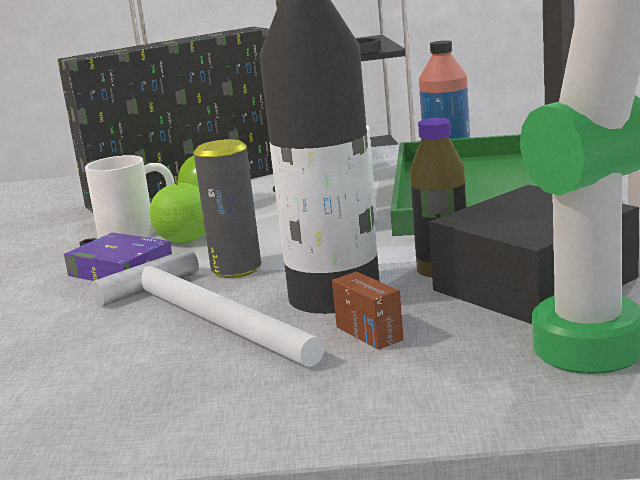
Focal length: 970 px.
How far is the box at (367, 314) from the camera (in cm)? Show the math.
True size ≈ 6.1 cm
Opposite edges: (364, 275), (371, 345)
Size in pixels = √((371 - 364)² + (345 - 275)²) = 70 px
Depth = focal length · true size / size in pixels = 970 · 6.1 / 70 = 84.5 cm
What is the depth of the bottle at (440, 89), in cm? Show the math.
True size ≈ 6.5 cm
Opposite edges: (419, 91), (467, 88)
Size in pixels = √((467 - 419)² + (91 - 88)²) = 48 px
Depth = focal length · true size / size in pixels = 970 · 6.5 / 48 = 131.4 cm
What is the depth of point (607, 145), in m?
0.674
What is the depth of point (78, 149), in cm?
124.4
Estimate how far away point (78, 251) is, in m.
1.037
